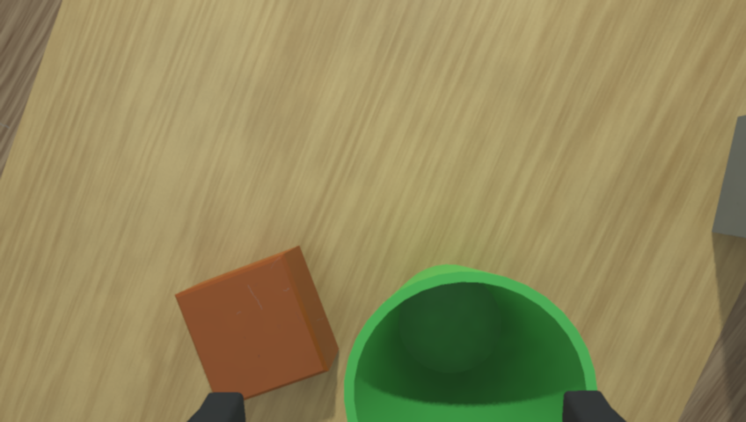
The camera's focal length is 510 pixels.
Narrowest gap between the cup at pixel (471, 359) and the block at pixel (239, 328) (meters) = 0.022
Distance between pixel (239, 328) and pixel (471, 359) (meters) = 0.100
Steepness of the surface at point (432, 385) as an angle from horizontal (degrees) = 82
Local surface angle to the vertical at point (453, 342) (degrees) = 90
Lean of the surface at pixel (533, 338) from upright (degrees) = 8
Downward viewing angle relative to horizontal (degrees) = 84
